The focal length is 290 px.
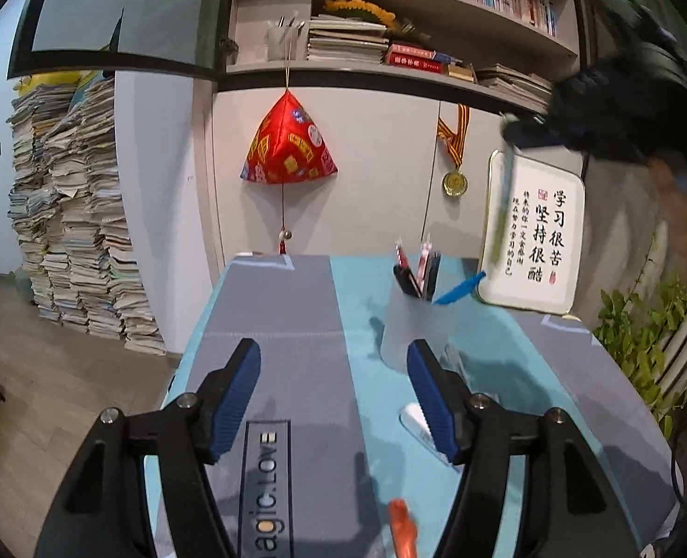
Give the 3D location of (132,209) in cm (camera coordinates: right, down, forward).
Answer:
(-52.3, -17.1, 55.2)

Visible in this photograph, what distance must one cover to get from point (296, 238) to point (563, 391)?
63.7 cm

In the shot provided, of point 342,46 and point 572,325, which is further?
point 342,46

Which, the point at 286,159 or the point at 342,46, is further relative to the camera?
the point at 342,46

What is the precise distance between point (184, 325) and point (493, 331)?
2.583ft

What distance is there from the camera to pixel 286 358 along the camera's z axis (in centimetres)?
29.2

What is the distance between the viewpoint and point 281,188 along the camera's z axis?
629 mm

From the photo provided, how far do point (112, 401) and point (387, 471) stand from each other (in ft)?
3.207

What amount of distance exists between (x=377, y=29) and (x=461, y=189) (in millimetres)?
454

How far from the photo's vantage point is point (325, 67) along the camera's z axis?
50.3cm

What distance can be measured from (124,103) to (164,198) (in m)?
0.268

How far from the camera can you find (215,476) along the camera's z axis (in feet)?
0.553

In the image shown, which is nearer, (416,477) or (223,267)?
(416,477)

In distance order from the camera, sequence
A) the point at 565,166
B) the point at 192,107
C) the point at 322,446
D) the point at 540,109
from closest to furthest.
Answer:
1. the point at 322,446
2. the point at 192,107
3. the point at 540,109
4. the point at 565,166

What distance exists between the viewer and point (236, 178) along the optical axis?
23.84 inches

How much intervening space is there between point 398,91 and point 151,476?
760 millimetres

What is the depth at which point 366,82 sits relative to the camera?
52.8cm

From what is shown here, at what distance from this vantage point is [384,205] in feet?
2.196

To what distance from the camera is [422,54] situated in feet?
1.603

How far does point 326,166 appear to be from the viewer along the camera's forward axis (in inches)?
22.34

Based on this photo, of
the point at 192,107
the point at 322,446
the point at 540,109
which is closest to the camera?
the point at 322,446

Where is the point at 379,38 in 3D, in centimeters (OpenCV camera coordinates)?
(8.9, -57.0, 49.8)

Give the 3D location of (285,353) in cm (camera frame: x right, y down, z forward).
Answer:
(-6.2, 8.1, 29.7)
